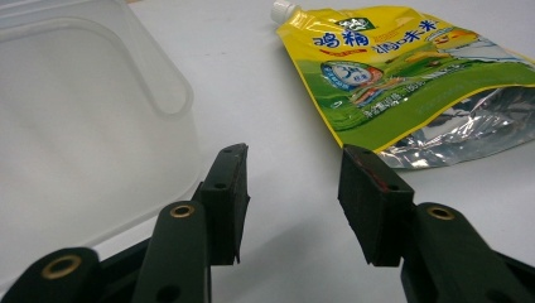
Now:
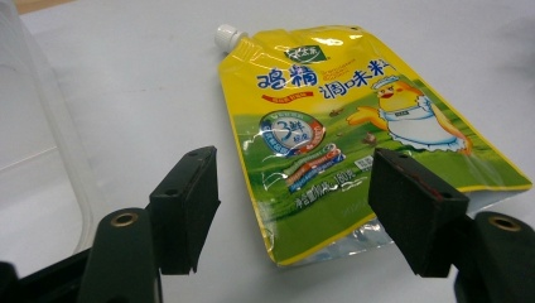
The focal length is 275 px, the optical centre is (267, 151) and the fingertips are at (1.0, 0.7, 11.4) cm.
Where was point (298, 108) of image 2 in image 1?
[354, 59]
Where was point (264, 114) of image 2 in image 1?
[323, 61]
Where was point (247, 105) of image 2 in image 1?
[307, 54]
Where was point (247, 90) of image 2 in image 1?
[306, 45]
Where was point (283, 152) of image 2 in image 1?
[345, 87]
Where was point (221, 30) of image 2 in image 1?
[278, 4]
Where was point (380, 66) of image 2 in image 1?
[431, 23]
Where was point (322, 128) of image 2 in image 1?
[379, 71]
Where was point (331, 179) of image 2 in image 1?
[400, 90]
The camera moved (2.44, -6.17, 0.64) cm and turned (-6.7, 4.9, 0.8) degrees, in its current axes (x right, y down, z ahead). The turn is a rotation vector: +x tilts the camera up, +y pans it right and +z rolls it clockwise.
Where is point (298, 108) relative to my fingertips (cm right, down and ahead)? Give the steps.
Same point in image 1: (354, 59)
Lens distortion: small
Corrected for the turn = (354, 59) rotated by (6.7, -4.9, -0.8) degrees = (331, 23)
Shift in y = 23 - 108 = -85 px
Pixels from centre = 23 - 151 = -128 px
Depth = (focal length · move down - pixels from centre · move ahead) / shift = (275 · (-6.17) - (-128) · 0.64) / (-85) = (-1696.75 - (-81.92)) / (-85) = -1614.83 / (-85) = 19.0 cm
Right of the camera = (x - centre x) · depth / focal length = (298 - 267) · 19.0 / 275 = 2.1 cm
Down from the camera = (y - centre y) · depth / focal length = (108 - 151) · 19.0 / 275 = -3.0 cm
From the fingertips = (right, down, depth) - fingertips = (2.1, -3.0, 19.0) - (1.0, 0.7, 11.4) = (1.1, -3.7, 7.6) cm
Between the fingers? no
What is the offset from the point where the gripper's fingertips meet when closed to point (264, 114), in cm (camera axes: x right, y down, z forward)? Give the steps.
Same point in image 1: (323, 61)
Lens distortion: small
Corrected for the turn = (323, 61) rotated by (6.7, -4.9, -0.8) degrees = (299, 25)
Shift in y = 25 - 114 = -89 px
Pixels from centre = 25 - 151 = -126 px
Depth = (focal length · move down - pixels from centre · move ahead) / shift = (275 · (-6.17) - (-126) · 0.64) / (-89) = (-1696.75 - (-80.64)) / (-89) = -1616.11 / (-89) = 18.2 cm
Right of the camera = (x - centre x) · depth / focal length = (264 - 267) · 18.2 / 275 = -0.2 cm
Down from the camera = (y - centre y) · depth / focal length = (114 - 151) · 18.2 / 275 = -2.4 cm
From the fingertips = (right, down, depth) - fingertips = (-0.2, -2.4, 18.2) - (1.0, 0.7, 11.4) = (-1.2, -3.1, 6.8) cm
Between the fingers? no
